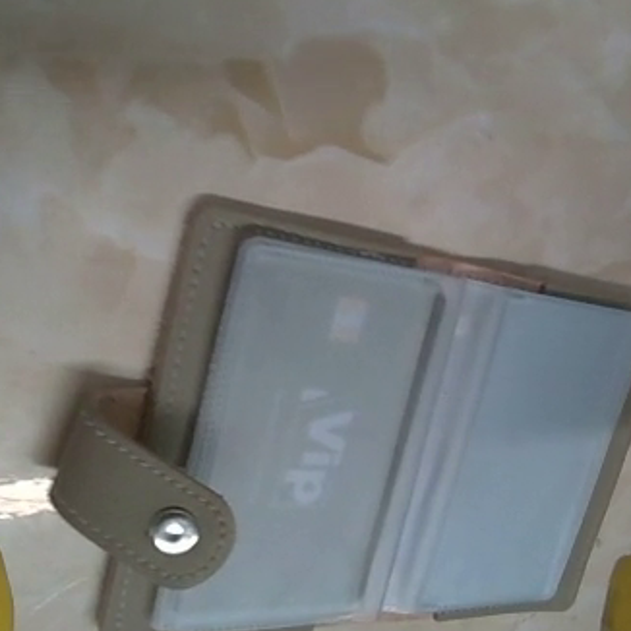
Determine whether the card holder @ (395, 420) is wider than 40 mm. yes
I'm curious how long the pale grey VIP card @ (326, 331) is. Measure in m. I'd guess 0.095 m.
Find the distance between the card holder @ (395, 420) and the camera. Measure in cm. Somewhere near 19.2 cm.
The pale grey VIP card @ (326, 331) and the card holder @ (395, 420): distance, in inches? Looks like 1.3 in.
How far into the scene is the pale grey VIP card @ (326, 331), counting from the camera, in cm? 17.6 cm from the camera.
